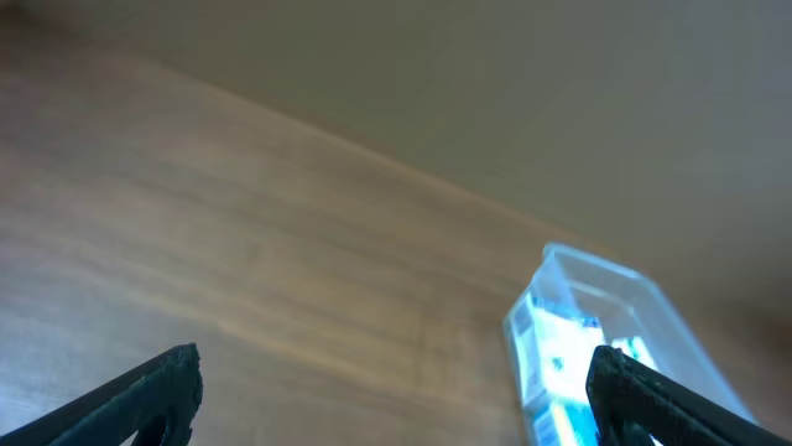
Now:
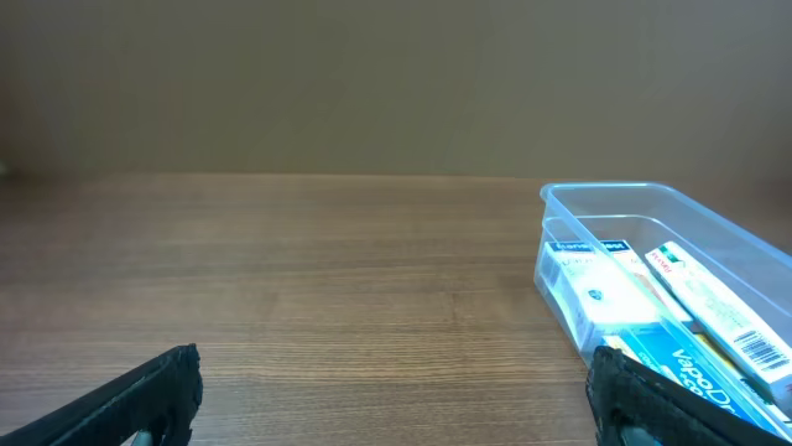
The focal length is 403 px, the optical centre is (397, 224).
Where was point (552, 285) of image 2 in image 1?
[519, 335]
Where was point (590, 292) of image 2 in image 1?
[554, 360]
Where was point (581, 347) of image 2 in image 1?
[525, 403]
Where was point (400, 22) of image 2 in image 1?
[471, 24]
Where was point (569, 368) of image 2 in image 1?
[508, 418]
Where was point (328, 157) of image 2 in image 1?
[350, 124]
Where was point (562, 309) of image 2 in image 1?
[520, 360]
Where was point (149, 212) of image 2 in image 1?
[156, 114]
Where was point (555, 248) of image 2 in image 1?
[535, 303]
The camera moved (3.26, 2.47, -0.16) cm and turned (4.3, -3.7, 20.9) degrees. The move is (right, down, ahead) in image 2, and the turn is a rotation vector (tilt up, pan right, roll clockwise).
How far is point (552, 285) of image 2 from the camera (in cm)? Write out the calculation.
Same point in image 1: (519, 335)
Lens distortion: small
Without the rotation = (519, 335) rotated by (-4.3, 3.7, -20.9) degrees = (589, 312)
Disparity in x = 589 - 552 = 37 px
Pixels from centre = 589 - 397 = 192 px
Depth = (focal length * move right - pixels from centre * move ahead) / disparity = (403 * 3.26 - 192 * (-0.16)) / 37 = (1313.78 - (-30.72)) / 37 = 1344.5 / 37 = 36.3 cm
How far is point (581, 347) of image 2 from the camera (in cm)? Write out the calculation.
Same point in image 1: (525, 403)
Lens distortion: small
Without the rotation = (525, 403) rotated by (-4.3, 3.7, -20.9) degrees = (624, 379)
Disparity in x = 624 - 581 = 43 px
Pixels from centre = 624 - 397 = 227 px
Depth = (focal length * move right - pixels from centre * move ahead) / disparity = (403 * 3.26 - 227 * (-0.16)) / 43 = (1313.78 - (-36.32)) / 43 = 1350.1 / 43 = 31.4 cm
